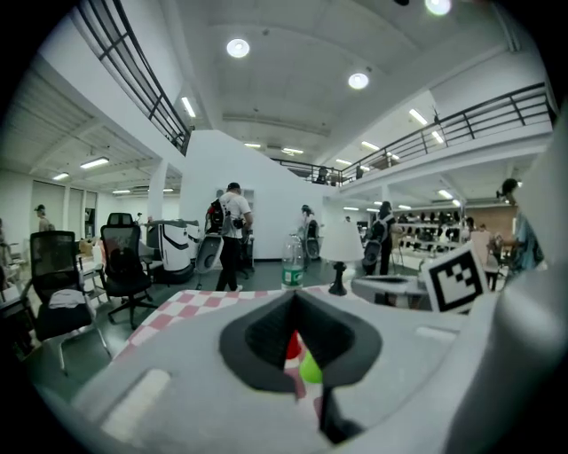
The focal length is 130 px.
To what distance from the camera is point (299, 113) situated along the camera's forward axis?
4500mm

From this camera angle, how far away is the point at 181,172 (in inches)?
99.86

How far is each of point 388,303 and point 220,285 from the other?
6.412 feet

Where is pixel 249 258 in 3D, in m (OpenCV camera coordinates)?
(-0.858, 0.692, 2.666)

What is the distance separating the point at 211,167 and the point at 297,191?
7.327 ft

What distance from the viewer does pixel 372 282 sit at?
0.186 m

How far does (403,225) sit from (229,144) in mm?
4836

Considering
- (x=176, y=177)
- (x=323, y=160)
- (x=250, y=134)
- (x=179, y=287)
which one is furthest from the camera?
(x=323, y=160)

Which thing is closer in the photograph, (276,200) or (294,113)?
(276,200)

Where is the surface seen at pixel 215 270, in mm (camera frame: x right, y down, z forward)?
(-1525, 900, 2399)

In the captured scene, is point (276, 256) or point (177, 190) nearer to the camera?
point (276, 256)

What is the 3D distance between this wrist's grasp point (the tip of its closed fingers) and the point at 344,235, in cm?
48.0

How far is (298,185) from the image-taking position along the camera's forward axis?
11.338 feet

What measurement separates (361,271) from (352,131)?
5.007m

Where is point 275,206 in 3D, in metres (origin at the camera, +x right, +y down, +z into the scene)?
(-0.379, -0.471, 3.225)

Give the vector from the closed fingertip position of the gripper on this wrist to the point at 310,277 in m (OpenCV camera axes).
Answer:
(0.351, 0.941, 2.294)

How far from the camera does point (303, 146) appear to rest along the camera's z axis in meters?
6.838

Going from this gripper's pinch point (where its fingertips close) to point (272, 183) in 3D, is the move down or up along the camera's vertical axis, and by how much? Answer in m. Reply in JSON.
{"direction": "up", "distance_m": 1.076}

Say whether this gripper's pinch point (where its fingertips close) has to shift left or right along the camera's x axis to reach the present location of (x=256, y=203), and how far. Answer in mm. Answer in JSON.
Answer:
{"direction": "left", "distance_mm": 831}

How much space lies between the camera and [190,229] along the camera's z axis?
7.401ft

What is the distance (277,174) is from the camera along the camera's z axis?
3.234m

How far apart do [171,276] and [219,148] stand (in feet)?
9.636

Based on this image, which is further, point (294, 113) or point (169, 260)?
point (294, 113)

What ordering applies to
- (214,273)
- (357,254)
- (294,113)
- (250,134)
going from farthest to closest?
(250,134)
(294,113)
(214,273)
(357,254)

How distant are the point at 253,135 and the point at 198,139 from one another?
4.015 m

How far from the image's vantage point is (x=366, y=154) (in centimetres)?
621.5

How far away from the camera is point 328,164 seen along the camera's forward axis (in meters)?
7.570
